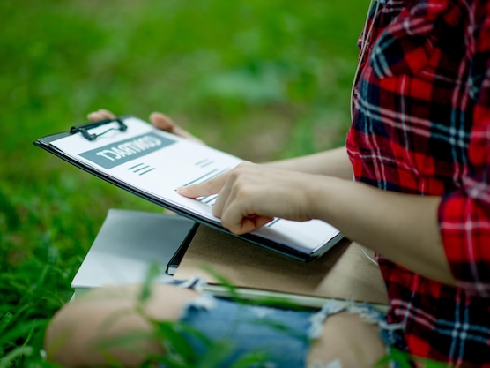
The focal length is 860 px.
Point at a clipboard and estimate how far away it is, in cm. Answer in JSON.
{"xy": [168, 171], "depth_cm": 82.0}
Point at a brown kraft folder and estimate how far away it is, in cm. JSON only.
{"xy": [283, 269], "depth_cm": 73.3}
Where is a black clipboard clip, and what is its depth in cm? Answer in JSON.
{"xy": [98, 123], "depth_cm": 87.7}
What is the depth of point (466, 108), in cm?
63.7
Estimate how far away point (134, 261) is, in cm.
79.3
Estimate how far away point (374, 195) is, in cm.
65.2
